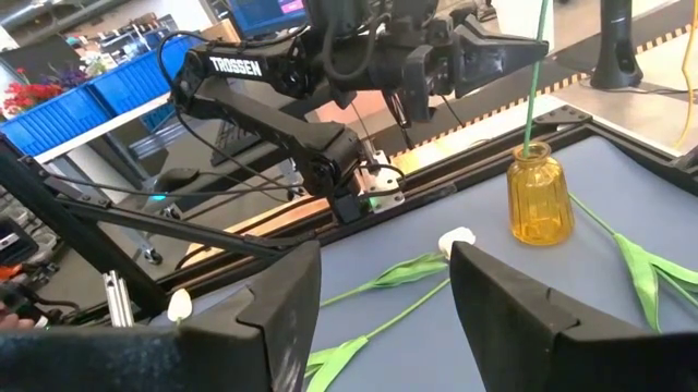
The length of the yellow vase at (541, 217) is what? (Unit: m) Tell me briefly.
=> I'd put the yellow vase at (541, 217) at 0.113 meters.
how far between the yellow vase at (541, 217) and the stem at (418, 304)
(Unit: m) Tell me briefly.
=> About 0.162 meters apart.
